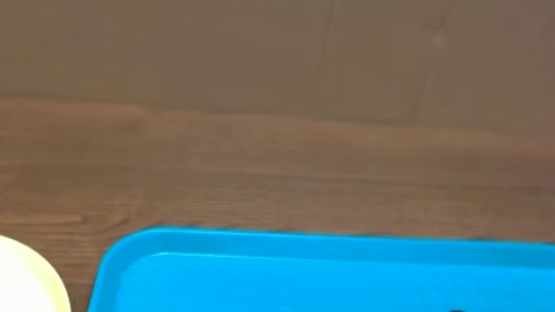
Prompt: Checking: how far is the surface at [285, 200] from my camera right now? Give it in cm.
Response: 44.8 cm.

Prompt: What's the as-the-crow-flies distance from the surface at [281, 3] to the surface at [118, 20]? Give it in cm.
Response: 20.2 cm.

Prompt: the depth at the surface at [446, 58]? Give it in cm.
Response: 63.9 cm.

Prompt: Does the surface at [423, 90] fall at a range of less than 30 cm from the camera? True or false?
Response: False.

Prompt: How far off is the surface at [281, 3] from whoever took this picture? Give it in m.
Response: 0.572 m.

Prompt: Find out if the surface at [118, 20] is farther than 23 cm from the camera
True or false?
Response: True.

